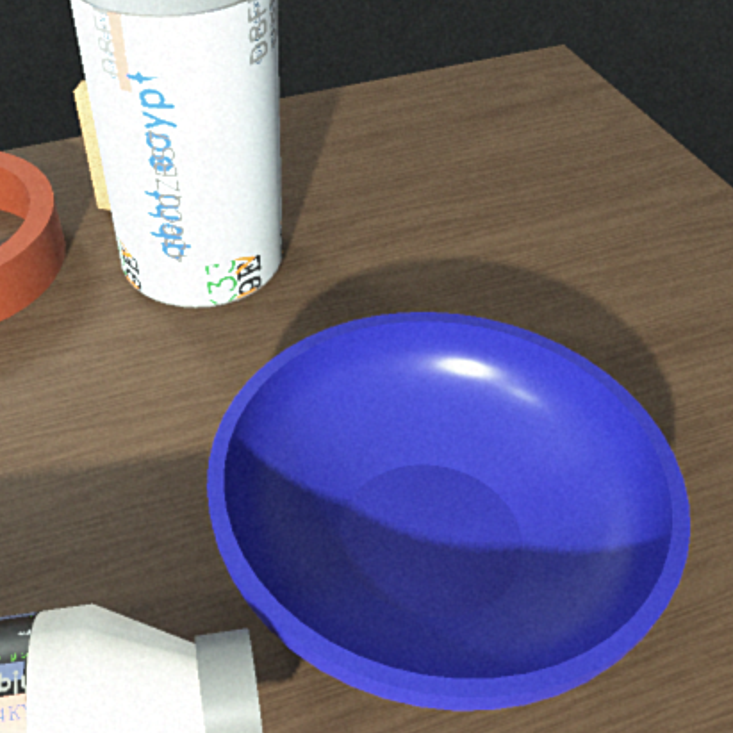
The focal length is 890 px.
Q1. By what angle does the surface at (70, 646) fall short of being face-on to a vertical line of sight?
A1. about 12 degrees

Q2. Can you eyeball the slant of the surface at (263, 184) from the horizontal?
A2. about 90 degrees

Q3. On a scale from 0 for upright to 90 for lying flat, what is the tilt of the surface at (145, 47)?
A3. about 0 degrees

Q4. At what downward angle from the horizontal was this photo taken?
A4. about 45 degrees

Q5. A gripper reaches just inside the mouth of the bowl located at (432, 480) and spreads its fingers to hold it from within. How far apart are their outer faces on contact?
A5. about 12 cm

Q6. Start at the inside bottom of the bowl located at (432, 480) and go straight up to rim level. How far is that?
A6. about 3 cm

